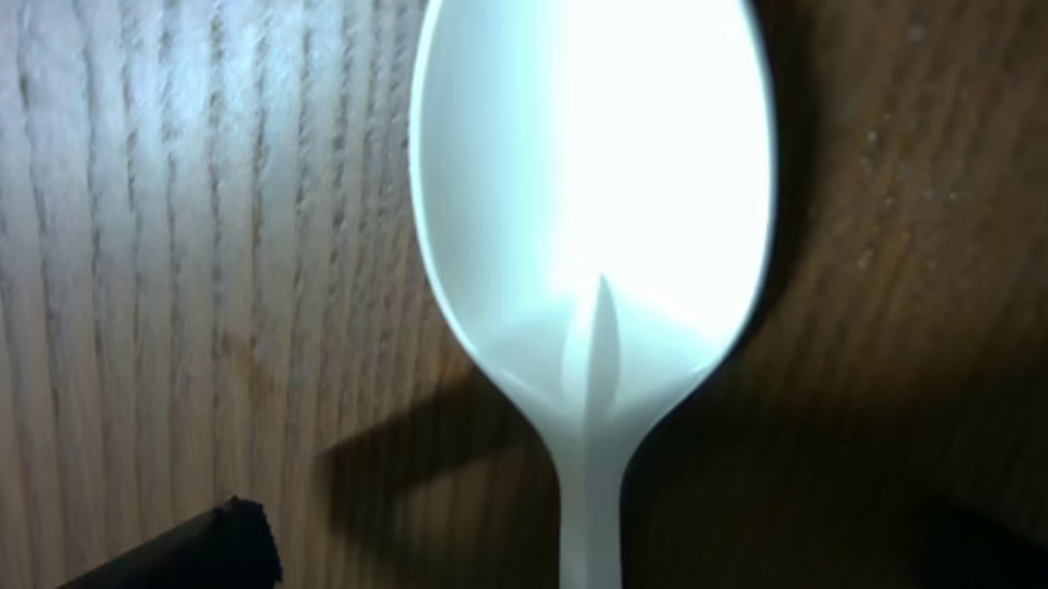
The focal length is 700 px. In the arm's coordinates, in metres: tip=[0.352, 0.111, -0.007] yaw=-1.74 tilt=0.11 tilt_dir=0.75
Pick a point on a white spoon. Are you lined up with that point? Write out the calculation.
White spoon: pixel (594, 103)
Where the gripper would land: (582, 534)
Error right in the picture: about 0.001 m
Error up in the picture: about 0.058 m
Picture right, in the arm's axes = (cos(yaw), sin(yaw)) = (cos(-1.74), sin(-1.74)) = (-0.168, -0.986)
Picture up, in the arm's axes = (-sin(yaw), cos(yaw)) = (0.986, -0.168)
Move = error right * picture right + error up * picture up = 0.001 * (-0.168, -0.986) + 0.058 * (0.986, -0.168) = (0.057, -0.011) m
Goal = tip + move = (0.352, 0.111) + (0.057, -0.011) = (0.409, 0.100) m
Length of the move = sqrt(0.057^2 + (-0.011)^2) = 0.058 m
Lined up (within 0.02 m)? 0.058 >= 0.02, so no
